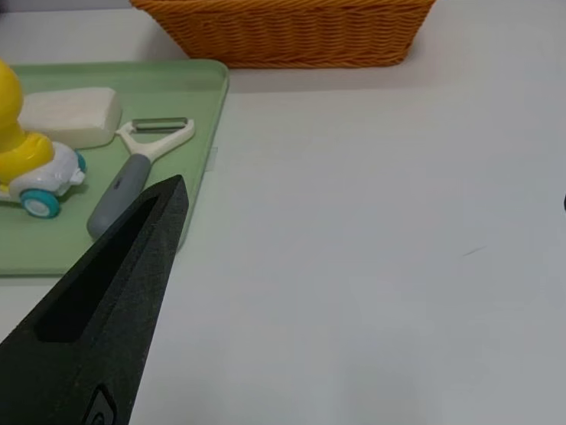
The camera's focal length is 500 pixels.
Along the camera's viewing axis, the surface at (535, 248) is 31.9 cm out.
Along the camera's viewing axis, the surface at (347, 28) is 45.6 cm out.
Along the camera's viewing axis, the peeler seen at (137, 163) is 39.5 cm out.
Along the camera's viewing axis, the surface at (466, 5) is 57.7 cm out.
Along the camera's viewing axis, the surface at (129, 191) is 37.4 cm out.
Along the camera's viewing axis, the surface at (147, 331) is 9.9 cm out.
